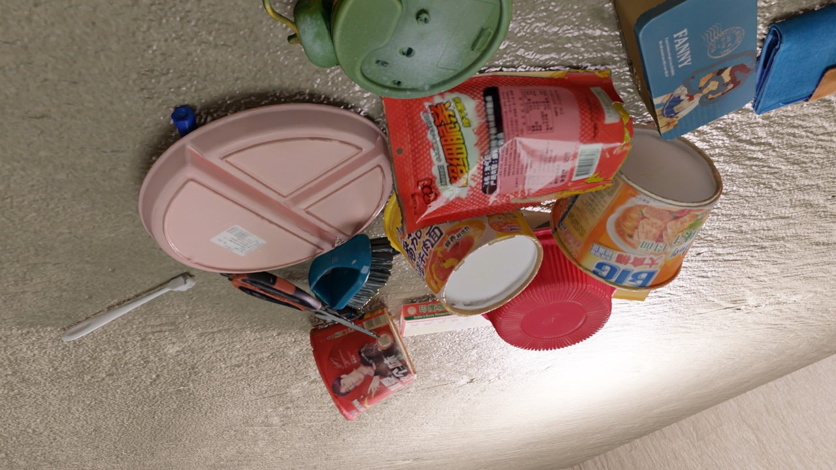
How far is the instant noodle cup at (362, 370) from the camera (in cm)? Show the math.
Opposite edges: (313, 328), (352, 420)
True size: about 13.7 cm
Size in pixels = sqrt((352 - 313)^2 + (420 - 328)^2) = 100 px
Focal length: about 600 px
Distance = focal length * true size / size in pixels = 600 * 13.7 / 100 = 82.2 cm
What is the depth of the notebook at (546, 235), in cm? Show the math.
Opposite edges: (524, 208), (639, 301)
True size: about 18.2 cm
Size in pixels = sqrt((639 - 524)^2 + (301 - 208)^2) = 148 px
Distance = focal length * true size / size in pixels = 600 * 18.2 / 148 = 73.8 cm
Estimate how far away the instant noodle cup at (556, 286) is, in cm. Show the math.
Opposite edges: (555, 242), (498, 335)
True size: about 12.9 cm
Size in pixels = sqrt((555 - 498)^2 + (335 - 242)^2) = 109 px
Distance = focal length * true size / size in pixels = 600 * 12.9 / 109 = 71.0 cm
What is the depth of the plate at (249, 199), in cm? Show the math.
Opposite edges: (140, 219), (389, 157)
True size: about 23.1 cm
Size in pixels = sqrt((389 - 140)^2 + (219 - 157)^2) = 257 px
Distance = focal length * true size / size in pixels = 600 * 23.1 / 257 = 53.9 cm
